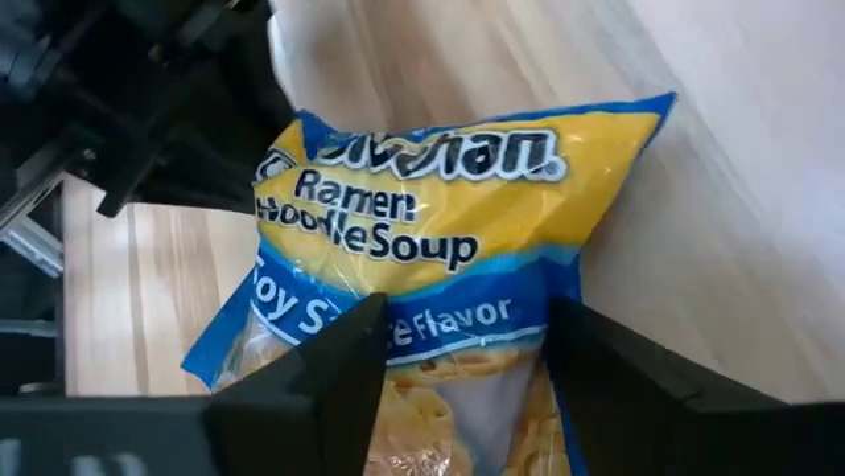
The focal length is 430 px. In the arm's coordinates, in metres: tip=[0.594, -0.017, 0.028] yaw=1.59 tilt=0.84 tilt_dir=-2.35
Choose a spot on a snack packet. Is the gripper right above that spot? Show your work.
Snack packet: pixel (441, 217)
Where the gripper would land: (467, 312)
Error right in the image ≈ 0.003 m
Error up in the image ≈ 0.021 m
Image right, in the arm's axes = (cos(yaw), sin(yaw)) = (cos(1.59), sin(1.59)) = (-0.019, 1.000)
Image up, in the arm's axes = (-sin(yaw), cos(yaw)) = (-1.000, -0.019)
Move = error right × image right + error up × image up = 0.003 × (-0.019, 1.000) + 0.021 × (-1.000, -0.019) = (-0.021, 0.003) m
New position = tip + move = (0.594, -0.017) + (-0.021, 0.003) = (0.573, -0.014) m
Length of the move = √((-0.021)² + 0.003²) = 0.021 m
Lined up (within 0.02 m)? 0.021 ≥ 0.02, so no
